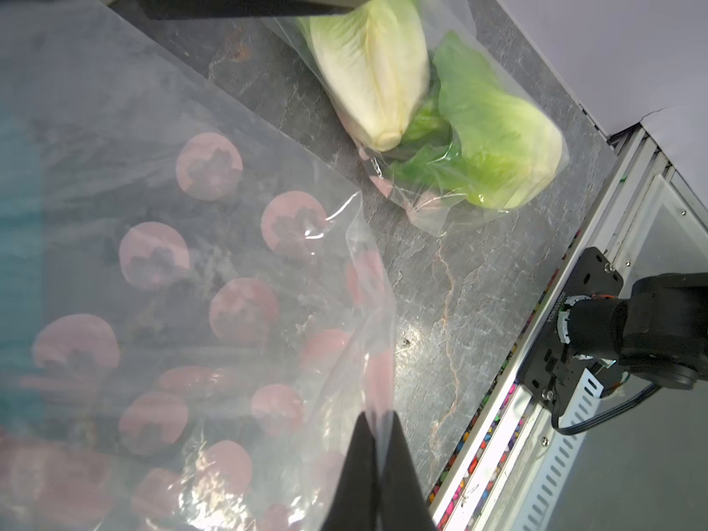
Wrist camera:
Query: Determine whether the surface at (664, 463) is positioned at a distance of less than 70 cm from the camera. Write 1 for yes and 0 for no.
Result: 1
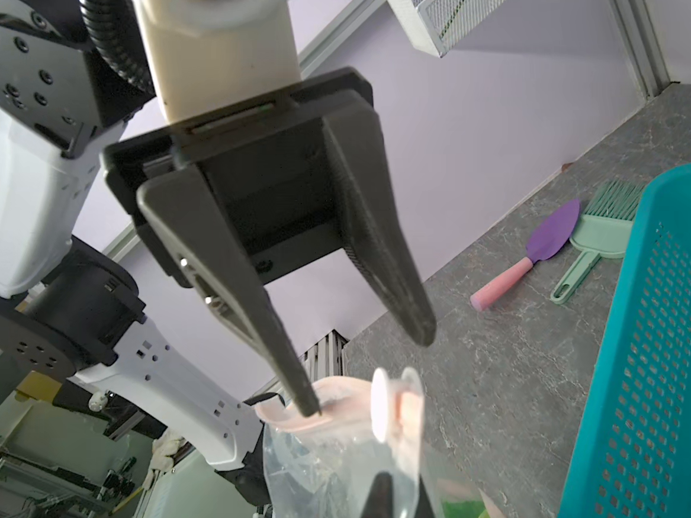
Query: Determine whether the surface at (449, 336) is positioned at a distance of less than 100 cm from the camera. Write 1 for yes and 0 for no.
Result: 1
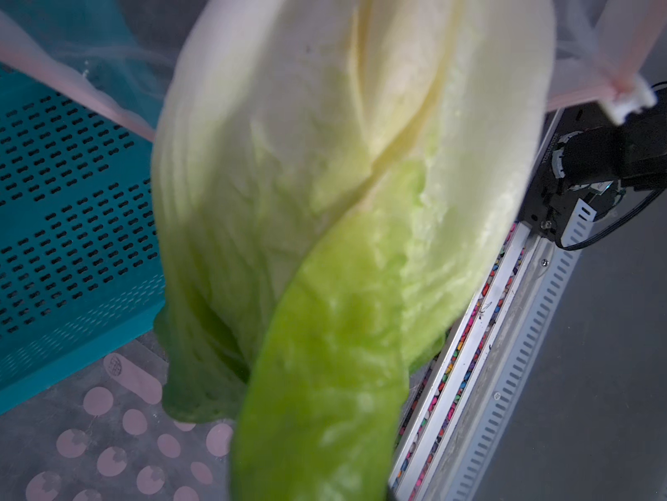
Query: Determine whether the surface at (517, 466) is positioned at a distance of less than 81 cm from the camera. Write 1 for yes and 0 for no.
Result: 1
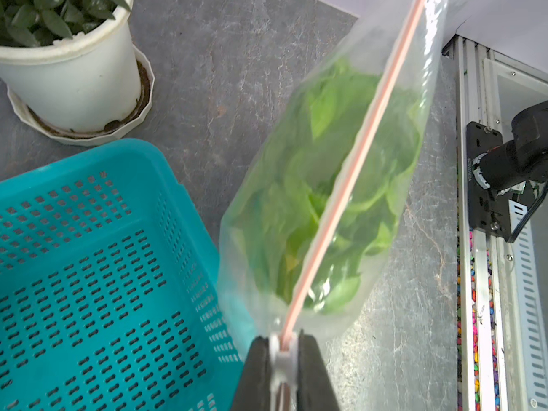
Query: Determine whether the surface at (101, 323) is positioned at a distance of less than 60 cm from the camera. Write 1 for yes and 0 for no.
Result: 1
